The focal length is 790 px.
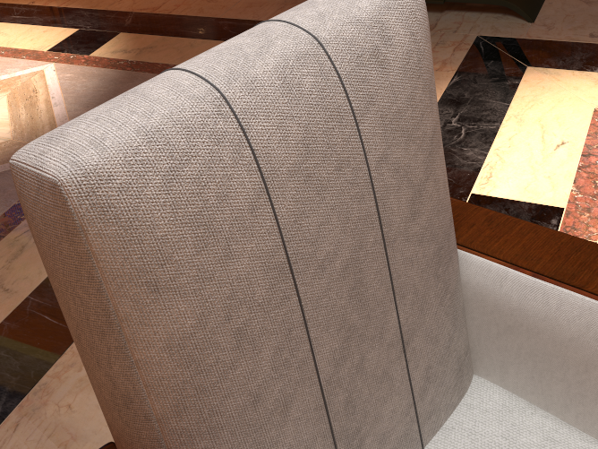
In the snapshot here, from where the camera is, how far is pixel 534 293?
1086 millimetres

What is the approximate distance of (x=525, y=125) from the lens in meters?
2.49

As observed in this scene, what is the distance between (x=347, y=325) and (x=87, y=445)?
0.93 meters

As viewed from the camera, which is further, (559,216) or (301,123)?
(559,216)

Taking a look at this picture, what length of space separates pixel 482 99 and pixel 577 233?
2.41 ft

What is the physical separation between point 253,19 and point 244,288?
2.78 meters

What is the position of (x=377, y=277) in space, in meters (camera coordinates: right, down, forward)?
(0.09, 0.06, 0.97)

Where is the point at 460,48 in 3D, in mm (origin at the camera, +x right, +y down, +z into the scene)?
(603, -656, 2969)

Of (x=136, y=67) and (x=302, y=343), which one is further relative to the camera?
(x=136, y=67)

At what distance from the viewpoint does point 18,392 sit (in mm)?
1790

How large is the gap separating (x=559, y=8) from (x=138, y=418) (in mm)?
2833

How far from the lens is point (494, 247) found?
1.14 m

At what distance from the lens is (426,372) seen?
1102 mm

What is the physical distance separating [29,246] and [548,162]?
1.50 meters

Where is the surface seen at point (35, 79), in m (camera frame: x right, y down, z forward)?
(-1.08, -0.59, 3.16)

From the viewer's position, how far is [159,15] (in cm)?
358

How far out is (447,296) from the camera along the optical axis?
111 centimetres

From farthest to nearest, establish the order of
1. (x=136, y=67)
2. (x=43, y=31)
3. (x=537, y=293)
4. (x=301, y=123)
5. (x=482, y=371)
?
(x=43, y=31)
(x=136, y=67)
(x=482, y=371)
(x=537, y=293)
(x=301, y=123)

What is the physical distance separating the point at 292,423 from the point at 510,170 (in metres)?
1.55

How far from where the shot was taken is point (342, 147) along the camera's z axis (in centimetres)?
88

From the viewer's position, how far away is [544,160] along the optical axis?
2.33m

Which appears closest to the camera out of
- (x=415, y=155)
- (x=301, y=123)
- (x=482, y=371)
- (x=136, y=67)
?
(x=301, y=123)

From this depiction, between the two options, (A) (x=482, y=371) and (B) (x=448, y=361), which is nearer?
(B) (x=448, y=361)
